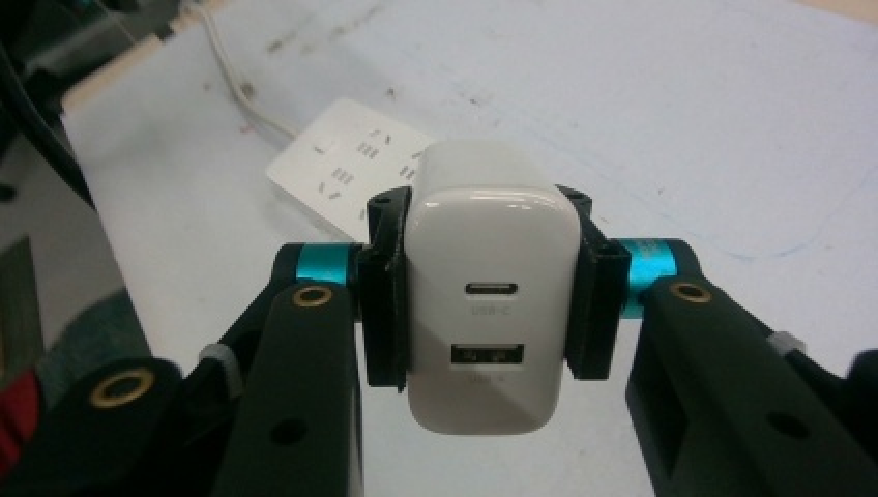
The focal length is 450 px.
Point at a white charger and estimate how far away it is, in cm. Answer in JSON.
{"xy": [491, 239], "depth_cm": 8.5}
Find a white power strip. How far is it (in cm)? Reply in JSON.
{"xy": [353, 158], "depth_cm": 30.8}
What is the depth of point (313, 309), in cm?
7.2
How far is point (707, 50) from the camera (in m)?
0.317
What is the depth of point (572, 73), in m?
0.338
